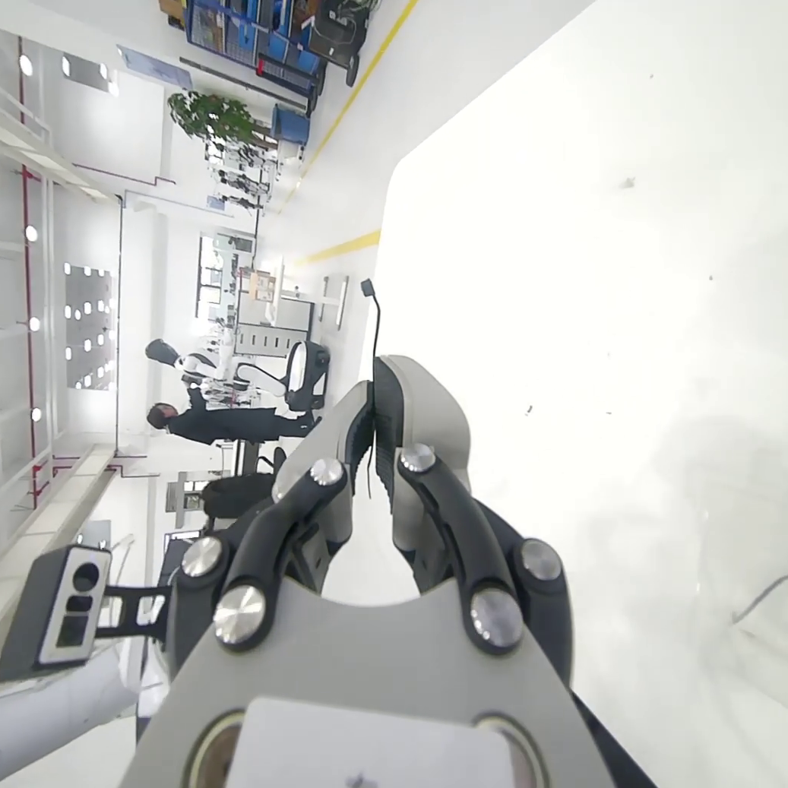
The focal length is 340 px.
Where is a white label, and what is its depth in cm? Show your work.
Location: (295, 751)
Endpoints: (236, 750), (508, 750)
Apparent span = 508 - 236 = 272 px
Physical span ≈ 3.5 cm
Depth = focal length × physical span / apparent span = 340 × 3.5 / 272 = 4.4 cm
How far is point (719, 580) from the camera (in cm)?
20.4
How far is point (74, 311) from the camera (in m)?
5.860
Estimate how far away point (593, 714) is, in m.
0.264
